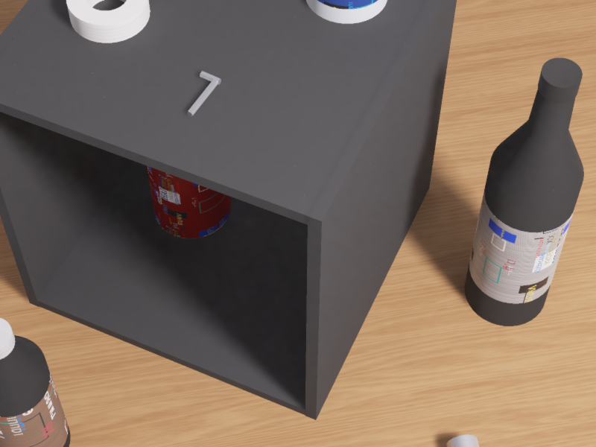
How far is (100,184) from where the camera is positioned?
46.07 inches

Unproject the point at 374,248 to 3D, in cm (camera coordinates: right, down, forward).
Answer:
(6.5, 2.1, 104.7)

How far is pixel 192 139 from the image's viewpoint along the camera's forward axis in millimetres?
868

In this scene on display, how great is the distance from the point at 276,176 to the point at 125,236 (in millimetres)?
357

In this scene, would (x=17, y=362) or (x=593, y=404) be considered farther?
(x=593, y=404)

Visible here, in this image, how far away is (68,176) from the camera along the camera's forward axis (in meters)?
1.100

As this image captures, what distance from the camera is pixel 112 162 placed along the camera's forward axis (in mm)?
1178

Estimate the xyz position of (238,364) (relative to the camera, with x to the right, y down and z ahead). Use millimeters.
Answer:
(-53, 125, 1090)

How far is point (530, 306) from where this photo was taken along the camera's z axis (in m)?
1.103

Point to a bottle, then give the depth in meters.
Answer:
[527, 205], 0.975 meters

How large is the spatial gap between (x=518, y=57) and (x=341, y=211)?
51.9cm

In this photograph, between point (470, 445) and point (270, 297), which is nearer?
point (470, 445)

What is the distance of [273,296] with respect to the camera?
1131mm

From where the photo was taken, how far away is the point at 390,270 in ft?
3.807

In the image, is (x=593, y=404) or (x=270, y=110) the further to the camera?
(x=593, y=404)

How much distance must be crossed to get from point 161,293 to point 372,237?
0.738 ft

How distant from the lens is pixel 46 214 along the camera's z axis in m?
1.084

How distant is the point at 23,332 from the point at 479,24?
59.5 cm
